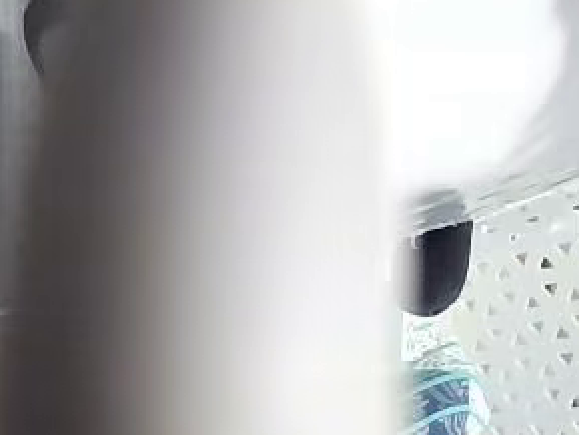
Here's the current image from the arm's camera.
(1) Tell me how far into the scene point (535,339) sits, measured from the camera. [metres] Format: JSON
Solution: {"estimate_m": 0.274}
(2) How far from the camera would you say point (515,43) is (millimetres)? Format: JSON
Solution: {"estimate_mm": 63}
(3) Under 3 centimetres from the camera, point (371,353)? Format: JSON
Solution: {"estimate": false}
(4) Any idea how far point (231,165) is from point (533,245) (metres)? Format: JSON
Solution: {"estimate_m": 0.256}
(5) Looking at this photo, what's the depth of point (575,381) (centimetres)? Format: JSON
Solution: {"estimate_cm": 26.5}
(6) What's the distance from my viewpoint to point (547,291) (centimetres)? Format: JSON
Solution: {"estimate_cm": 27.3}
